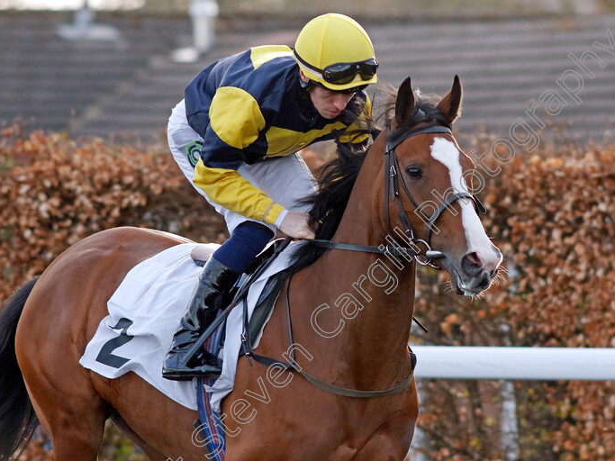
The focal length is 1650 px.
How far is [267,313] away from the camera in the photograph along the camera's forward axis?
19.4 ft

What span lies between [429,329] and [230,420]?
375 cm

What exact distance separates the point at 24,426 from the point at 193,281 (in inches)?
64.3

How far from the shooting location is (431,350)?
792 centimetres

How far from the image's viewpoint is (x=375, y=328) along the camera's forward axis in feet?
18.2

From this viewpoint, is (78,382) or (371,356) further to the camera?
(78,382)

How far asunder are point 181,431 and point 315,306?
3.13 ft

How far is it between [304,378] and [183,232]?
171 inches

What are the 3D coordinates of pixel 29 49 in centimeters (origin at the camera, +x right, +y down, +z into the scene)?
(-431, -281, 2563)

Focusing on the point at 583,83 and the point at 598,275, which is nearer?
the point at 598,275

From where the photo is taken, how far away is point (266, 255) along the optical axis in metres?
6.31

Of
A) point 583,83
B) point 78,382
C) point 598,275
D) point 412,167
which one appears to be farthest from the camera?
point 583,83

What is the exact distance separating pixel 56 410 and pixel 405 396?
6.32ft

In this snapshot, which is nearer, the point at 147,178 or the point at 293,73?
the point at 293,73

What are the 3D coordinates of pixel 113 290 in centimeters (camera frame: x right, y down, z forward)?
(-83, 26, 710)

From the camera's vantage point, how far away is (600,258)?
28.8 feet

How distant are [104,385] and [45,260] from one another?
10.2ft

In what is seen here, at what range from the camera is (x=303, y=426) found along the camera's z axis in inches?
215

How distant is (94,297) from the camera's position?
7139 mm

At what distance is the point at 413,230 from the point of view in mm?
5227

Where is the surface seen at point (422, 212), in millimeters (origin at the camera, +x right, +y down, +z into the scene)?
(357, -54, 5114)

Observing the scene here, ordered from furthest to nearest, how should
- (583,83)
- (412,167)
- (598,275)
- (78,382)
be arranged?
(583,83) > (598,275) > (78,382) > (412,167)

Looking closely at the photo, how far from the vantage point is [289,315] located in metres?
5.84
